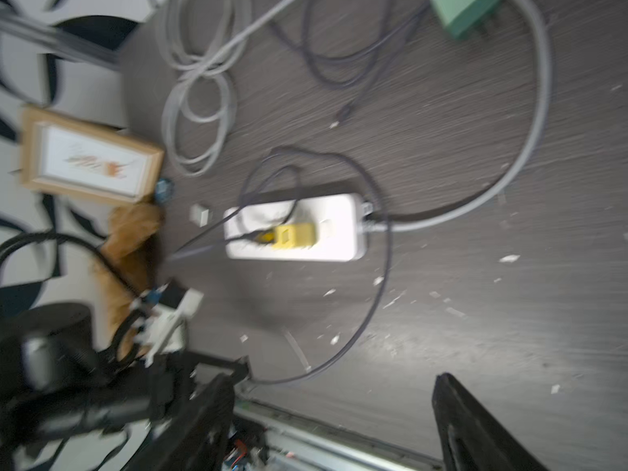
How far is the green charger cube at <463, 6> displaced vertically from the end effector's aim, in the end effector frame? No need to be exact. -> 0.15 m up
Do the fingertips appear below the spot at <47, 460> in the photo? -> No
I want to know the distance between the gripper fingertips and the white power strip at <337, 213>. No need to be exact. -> 0.23 m
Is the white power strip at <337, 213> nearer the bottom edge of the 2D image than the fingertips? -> No
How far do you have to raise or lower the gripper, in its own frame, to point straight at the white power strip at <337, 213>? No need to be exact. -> 0.04 m down
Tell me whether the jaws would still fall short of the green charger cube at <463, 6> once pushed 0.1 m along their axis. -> Yes
